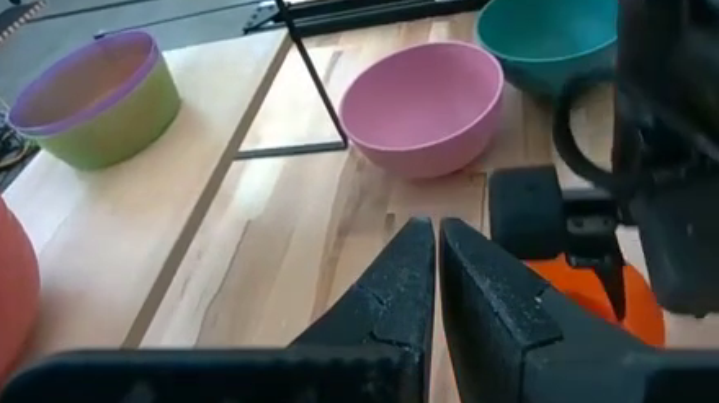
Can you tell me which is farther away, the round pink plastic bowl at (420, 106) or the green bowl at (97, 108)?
round pink plastic bowl
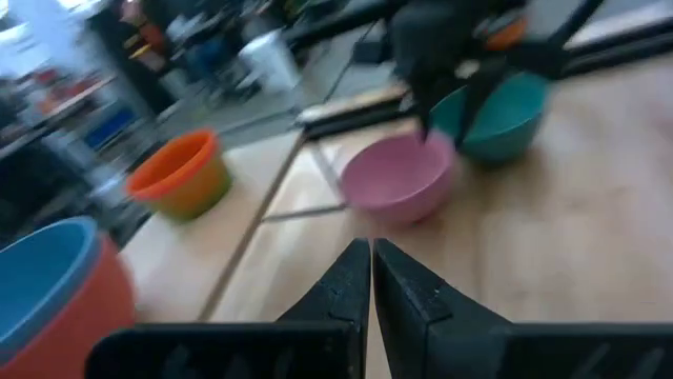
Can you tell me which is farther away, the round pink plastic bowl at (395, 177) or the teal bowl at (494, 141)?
round pink plastic bowl
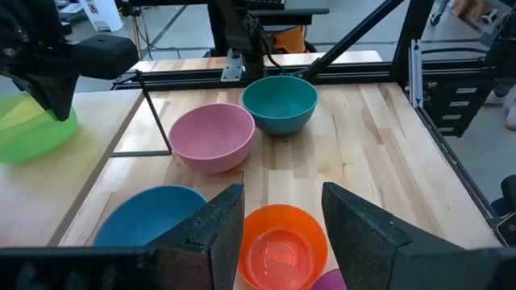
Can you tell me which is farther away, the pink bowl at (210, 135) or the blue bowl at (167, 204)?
pink bowl
